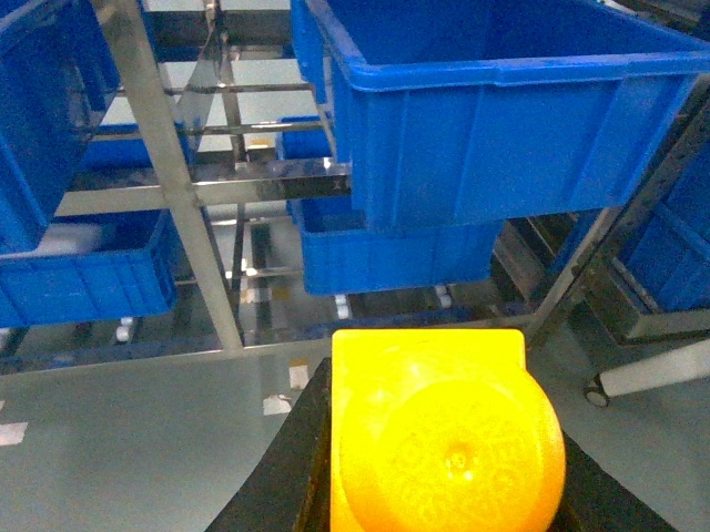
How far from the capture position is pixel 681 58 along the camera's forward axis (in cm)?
39.1

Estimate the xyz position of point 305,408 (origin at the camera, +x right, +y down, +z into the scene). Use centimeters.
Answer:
(-0.9, 2.2, 7.5)

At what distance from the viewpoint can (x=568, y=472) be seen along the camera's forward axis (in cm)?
6.9

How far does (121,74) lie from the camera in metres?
0.442

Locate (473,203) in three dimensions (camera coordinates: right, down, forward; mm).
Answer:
(118, -77, 472)

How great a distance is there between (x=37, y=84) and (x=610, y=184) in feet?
2.049

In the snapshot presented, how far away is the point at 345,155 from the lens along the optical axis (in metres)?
0.529

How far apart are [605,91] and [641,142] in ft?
0.311

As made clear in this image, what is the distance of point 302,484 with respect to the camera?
0.203ft

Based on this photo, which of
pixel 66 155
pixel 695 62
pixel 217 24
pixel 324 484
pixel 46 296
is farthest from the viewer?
pixel 217 24

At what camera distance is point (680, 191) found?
0.807 meters

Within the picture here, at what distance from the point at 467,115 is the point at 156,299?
2.409 feet

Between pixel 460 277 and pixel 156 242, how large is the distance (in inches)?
25.20

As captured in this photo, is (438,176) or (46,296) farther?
(46,296)

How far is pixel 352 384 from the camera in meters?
0.072

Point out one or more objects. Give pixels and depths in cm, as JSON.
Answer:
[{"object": "yellow block", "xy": [444, 438], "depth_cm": 6.3}]

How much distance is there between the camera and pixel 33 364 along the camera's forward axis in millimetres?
835

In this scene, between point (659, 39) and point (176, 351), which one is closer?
point (659, 39)
